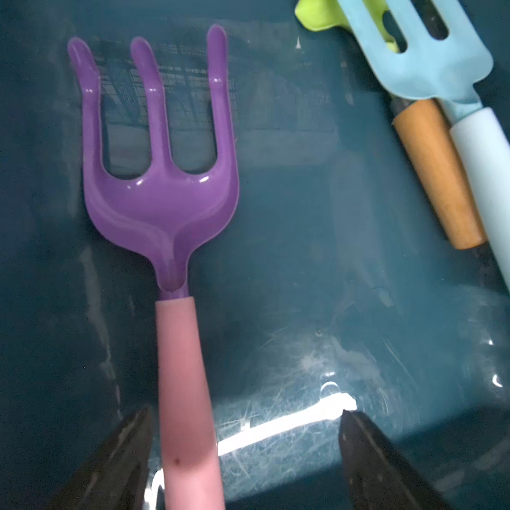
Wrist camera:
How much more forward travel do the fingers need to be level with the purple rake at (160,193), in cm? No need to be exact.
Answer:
7 centimetres
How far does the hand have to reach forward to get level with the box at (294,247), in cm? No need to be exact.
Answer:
8 centimetres
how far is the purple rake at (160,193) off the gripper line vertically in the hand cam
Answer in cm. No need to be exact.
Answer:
up 5 centimetres
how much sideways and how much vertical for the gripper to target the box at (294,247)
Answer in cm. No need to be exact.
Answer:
right 3 centimetres, up 3 centimetres
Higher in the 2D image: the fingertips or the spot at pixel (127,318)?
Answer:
the spot at pixel (127,318)
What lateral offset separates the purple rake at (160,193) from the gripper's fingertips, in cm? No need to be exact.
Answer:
left 4 centimetres
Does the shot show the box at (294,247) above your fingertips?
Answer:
yes
